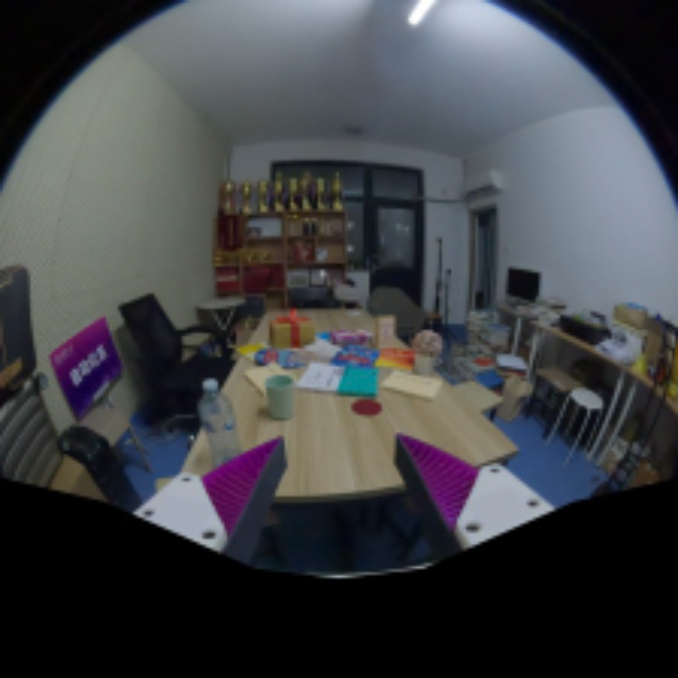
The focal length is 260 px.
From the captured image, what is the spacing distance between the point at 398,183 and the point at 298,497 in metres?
4.207

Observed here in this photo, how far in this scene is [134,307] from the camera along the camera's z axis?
4.396 ft

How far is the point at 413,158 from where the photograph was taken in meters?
3.366

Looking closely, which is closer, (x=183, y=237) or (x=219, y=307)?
(x=183, y=237)

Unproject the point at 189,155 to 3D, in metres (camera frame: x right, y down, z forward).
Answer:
(-1.636, -1.961, 1.954)

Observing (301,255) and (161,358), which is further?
(301,255)

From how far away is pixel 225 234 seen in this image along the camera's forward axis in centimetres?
325.0

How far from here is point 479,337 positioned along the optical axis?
2.645 meters

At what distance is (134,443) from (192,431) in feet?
1.713

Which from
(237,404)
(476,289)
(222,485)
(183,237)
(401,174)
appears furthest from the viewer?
(476,289)

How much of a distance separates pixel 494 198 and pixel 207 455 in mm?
4023

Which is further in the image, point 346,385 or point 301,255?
point 301,255

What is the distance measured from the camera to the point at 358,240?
3.771m

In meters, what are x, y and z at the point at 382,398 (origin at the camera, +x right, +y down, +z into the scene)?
(0.136, 0.194, 0.829)

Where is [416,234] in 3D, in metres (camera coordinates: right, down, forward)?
(1.180, -1.610, 3.805)

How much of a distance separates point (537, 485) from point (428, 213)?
391.9 cm

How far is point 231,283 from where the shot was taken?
3.513 metres

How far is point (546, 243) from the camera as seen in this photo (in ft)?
6.549

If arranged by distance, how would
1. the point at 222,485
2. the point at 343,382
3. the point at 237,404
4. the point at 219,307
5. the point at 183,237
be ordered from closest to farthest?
the point at 222,485, the point at 237,404, the point at 343,382, the point at 183,237, the point at 219,307

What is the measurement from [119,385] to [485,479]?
7.081 ft

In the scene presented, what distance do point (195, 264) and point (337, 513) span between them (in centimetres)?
293.9

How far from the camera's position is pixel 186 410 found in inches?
68.62

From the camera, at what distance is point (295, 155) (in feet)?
10.550
